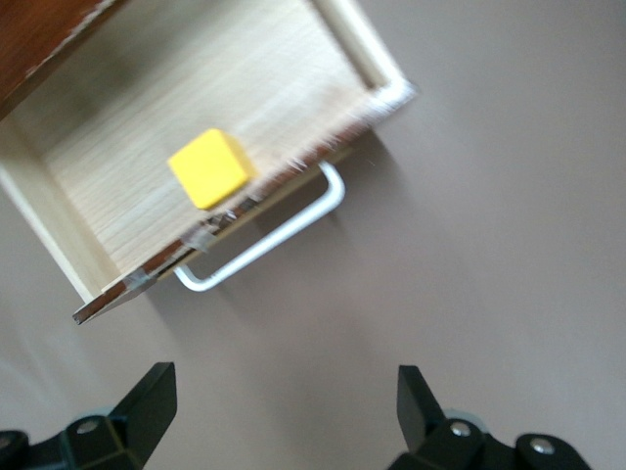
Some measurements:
Input: Is the yellow block on the left or right of the gripper as seen in the photo?
Output: left
Input: How far forward must the end effector still travel before its fingertips come level with the yellow block?
Output: roughly 15 cm
Input: Does the TCP fall short of the drawer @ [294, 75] after 40 cm along its heading?
Output: no
Input: Would the hand remain short of the white loop handle following a 12 cm forward move along its axis?
Output: yes
